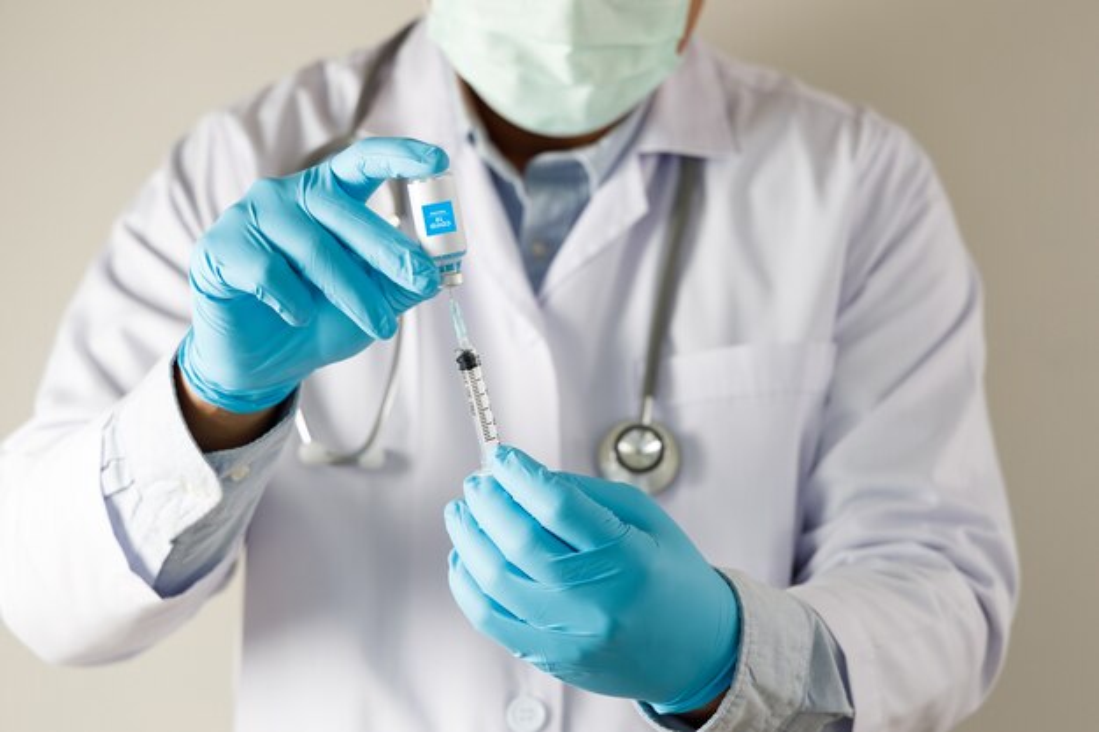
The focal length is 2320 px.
**Question:** Distance of the stethoscope from the lens? Use a full sentence.
**Answer:** In this image, the depth of the stethoscope is roughly 47.9in.

**Question:** closer one? the surface at x=794, y=132 / the syringe at x=474, y=388
Use a full sentence.
**Answer:** Of the surface at x=794, y=132 and the syringe at x=474, y=388, nearest the camera position is the syringe at x=474, y=388.

**Question:** What distance is the shirt sleeve cuff at x=169, y=471 from the camera at? Use a full sentence.
**Answer:** The distance between the lens and the shirt sleeve cuff at x=169, y=471 is 44.2in.

**Question:** is the blue latex glove at x=590, y=585 closer than 20in to the camera
(Y/N)
**Answer:** N.

